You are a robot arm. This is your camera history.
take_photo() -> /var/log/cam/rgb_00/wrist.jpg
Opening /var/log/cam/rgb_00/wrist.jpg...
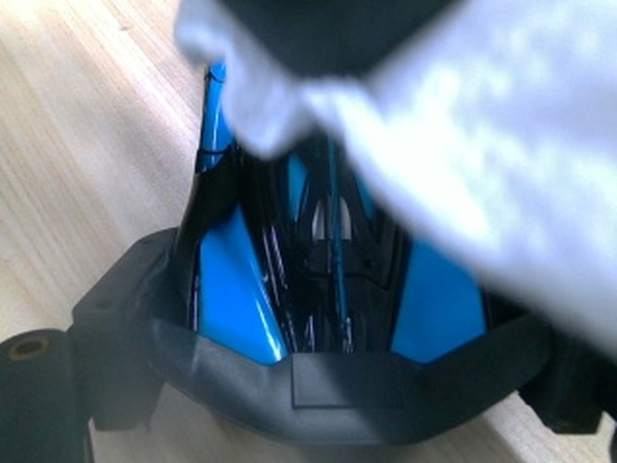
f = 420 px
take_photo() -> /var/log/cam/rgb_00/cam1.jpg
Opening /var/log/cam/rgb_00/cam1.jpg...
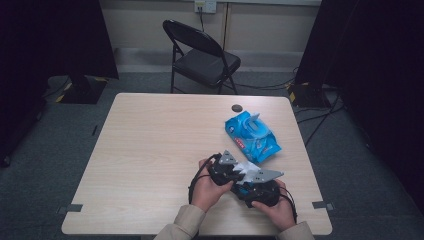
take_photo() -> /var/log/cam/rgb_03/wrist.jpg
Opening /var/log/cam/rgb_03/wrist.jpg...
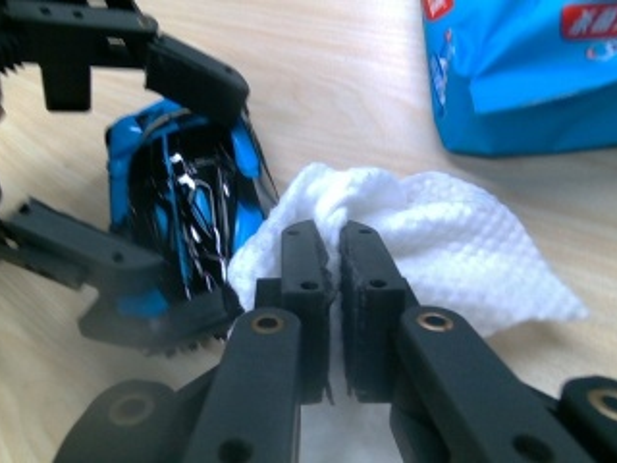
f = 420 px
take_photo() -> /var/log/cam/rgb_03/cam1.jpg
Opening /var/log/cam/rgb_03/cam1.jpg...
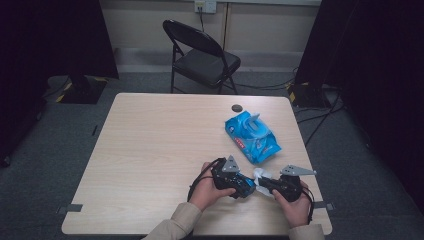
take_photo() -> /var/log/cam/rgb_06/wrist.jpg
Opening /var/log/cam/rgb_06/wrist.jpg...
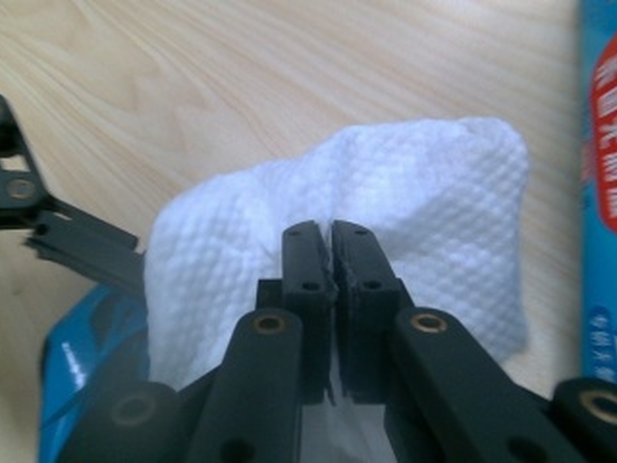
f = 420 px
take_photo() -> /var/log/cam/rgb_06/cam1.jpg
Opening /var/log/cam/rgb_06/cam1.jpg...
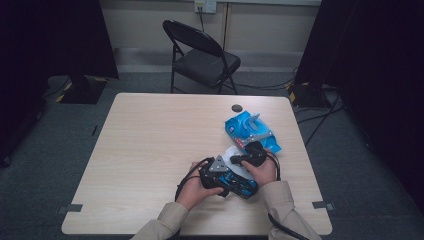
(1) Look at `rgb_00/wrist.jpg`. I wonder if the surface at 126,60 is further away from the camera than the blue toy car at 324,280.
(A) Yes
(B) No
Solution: A
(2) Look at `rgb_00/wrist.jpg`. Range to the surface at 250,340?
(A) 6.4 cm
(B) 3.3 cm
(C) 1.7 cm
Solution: A
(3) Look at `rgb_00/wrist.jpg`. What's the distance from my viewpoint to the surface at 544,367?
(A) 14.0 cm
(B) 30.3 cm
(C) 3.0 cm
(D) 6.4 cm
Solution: D
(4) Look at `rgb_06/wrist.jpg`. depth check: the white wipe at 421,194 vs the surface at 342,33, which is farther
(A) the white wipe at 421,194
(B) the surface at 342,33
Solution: B
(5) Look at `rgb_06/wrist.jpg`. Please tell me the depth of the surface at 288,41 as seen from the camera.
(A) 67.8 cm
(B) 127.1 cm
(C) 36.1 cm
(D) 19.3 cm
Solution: D
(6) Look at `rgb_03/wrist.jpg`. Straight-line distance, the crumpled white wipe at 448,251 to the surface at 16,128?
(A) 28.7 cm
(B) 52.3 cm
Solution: A
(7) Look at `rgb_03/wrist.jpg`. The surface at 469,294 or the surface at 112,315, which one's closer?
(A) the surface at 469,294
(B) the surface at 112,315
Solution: A
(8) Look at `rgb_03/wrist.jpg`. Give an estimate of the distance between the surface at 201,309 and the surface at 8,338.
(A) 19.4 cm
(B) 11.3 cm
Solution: B
